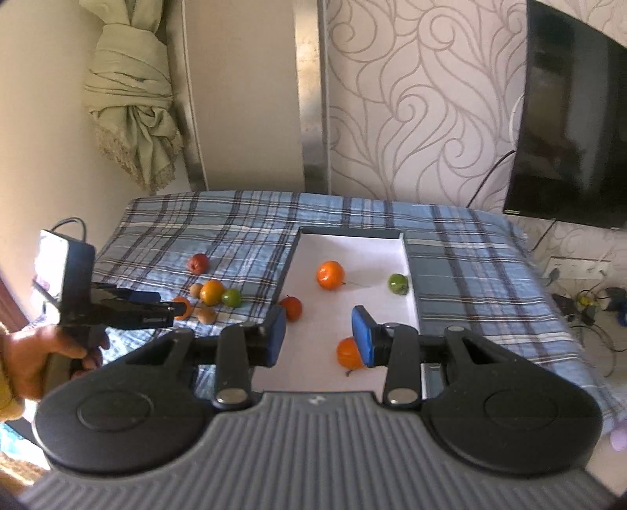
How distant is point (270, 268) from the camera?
454mm

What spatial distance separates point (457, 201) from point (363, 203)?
0.986 feet

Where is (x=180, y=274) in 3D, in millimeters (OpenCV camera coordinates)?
(-231, 55, 450)

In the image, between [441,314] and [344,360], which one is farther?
[441,314]

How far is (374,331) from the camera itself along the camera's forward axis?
9.6 cm

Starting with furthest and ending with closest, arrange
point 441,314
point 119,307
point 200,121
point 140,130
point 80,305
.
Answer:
point 200,121 > point 140,130 > point 441,314 > point 119,307 > point 80,305

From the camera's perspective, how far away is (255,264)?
0.47 meters

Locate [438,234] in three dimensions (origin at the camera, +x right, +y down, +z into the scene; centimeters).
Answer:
(22.7, -1.3, 51.7)

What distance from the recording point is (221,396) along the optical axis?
0.181 ft

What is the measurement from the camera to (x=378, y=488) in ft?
0.11

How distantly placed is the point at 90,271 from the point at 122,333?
176 mm

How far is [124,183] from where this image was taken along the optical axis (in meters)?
0.65

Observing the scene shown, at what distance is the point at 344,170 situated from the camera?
729 millimetres

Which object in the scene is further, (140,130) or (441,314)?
(140,130)

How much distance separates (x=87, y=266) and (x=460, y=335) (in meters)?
0.28

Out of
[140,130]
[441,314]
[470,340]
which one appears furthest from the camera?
[140,130]

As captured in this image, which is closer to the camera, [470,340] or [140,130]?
[470,340]

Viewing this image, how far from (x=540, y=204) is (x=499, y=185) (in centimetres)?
12.9

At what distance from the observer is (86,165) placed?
53.4 cm

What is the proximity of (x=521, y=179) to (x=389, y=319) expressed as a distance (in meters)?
0.50

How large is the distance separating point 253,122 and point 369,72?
0.30m

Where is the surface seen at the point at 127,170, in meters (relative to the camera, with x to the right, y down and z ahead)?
(-0.489, -0.180, 0.617)

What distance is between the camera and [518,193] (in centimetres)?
57.5
